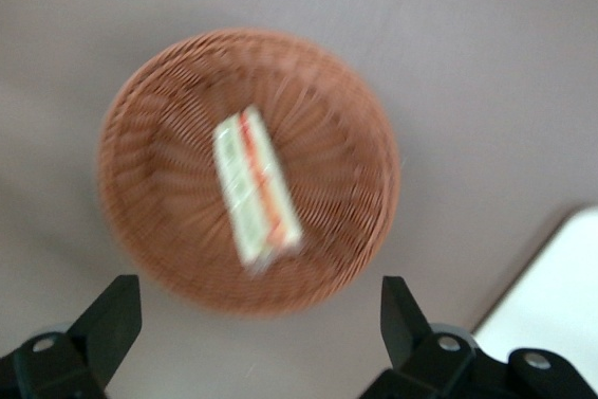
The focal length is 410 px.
Let me check the distance from the sandwich seen at <257, 194> to the basket seen at <153, 156>.
Approximately 0.150 metres.

I'm wondering whether the basket seen at <153, 156> is less wide than 0.53 metres. Answer yes or no.
Yes.

